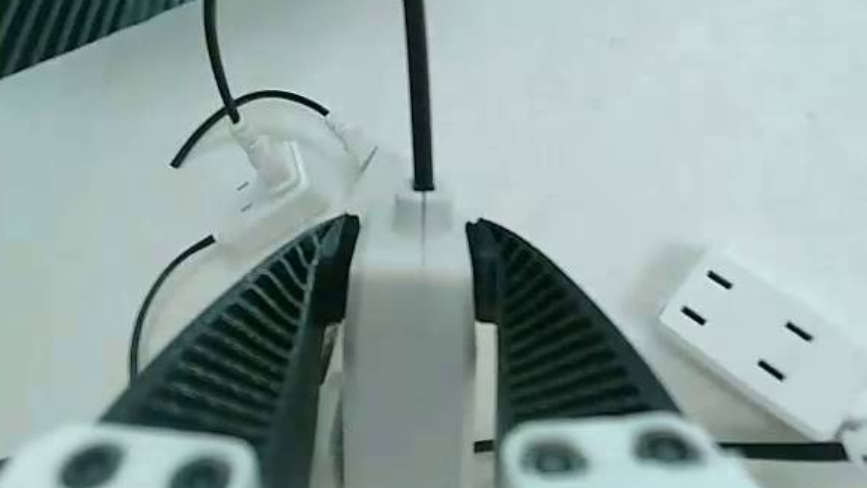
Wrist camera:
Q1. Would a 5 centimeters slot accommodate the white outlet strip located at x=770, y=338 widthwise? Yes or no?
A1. Yes.

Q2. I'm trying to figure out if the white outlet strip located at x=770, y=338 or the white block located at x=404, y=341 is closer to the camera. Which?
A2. white block

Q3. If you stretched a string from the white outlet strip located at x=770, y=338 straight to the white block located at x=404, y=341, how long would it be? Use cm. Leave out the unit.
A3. 11.5

